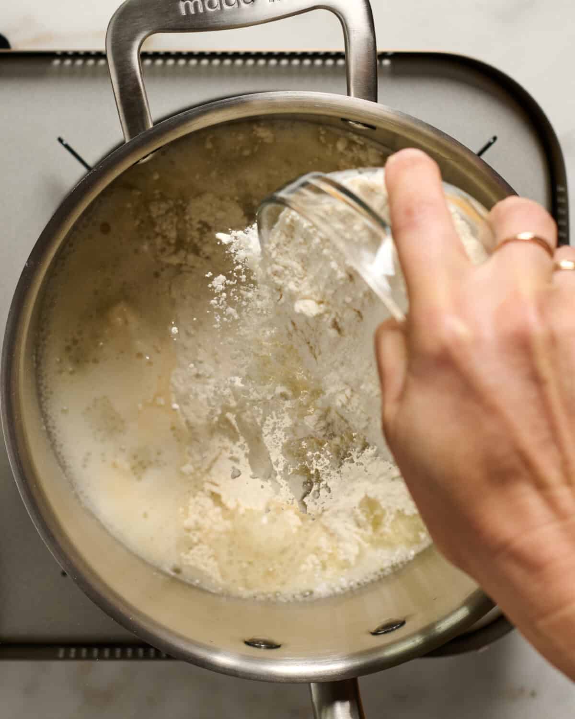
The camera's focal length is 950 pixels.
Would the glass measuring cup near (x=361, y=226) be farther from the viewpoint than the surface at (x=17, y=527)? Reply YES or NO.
NO
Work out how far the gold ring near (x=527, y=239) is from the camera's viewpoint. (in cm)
Roughly 33.2cm from the viewpoint.
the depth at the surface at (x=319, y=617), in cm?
It's roughly 46.5cm from the lens.
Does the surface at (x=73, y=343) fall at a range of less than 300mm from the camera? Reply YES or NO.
NO
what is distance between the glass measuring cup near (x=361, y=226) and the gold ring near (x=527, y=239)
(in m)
Best guess: 0.060m.
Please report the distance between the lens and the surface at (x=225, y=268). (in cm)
Looks like 45.7cm.
